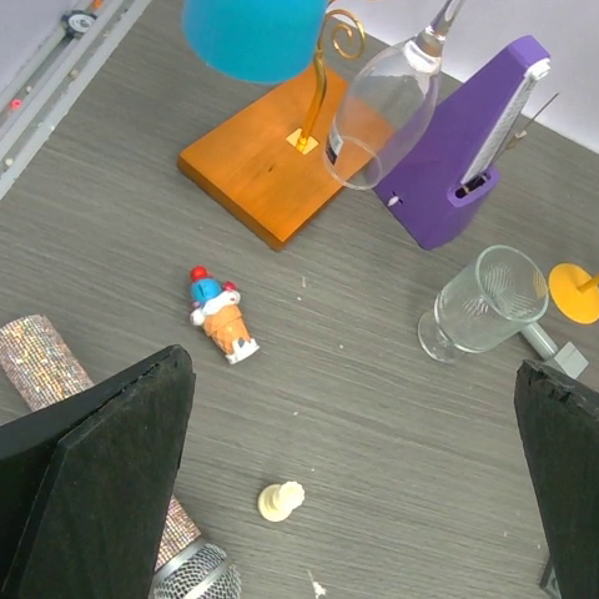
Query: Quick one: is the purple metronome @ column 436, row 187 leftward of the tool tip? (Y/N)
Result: N
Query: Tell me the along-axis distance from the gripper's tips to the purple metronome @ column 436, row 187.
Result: 12.9in more.
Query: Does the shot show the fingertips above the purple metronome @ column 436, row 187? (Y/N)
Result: N.
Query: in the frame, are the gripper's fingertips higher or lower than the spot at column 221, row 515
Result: The gripper's fingertips are higher in the frame.
